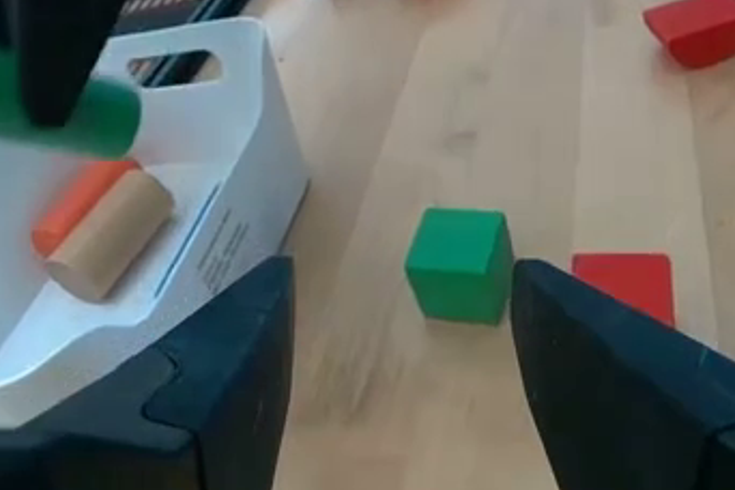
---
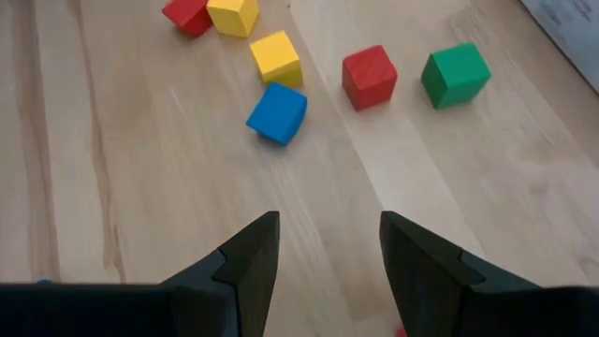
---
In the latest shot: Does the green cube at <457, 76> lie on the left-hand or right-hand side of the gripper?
right
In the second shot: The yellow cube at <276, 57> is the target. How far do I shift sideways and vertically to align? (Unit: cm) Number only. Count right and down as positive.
[-2.8, -5.5]
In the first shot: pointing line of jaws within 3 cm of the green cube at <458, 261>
no
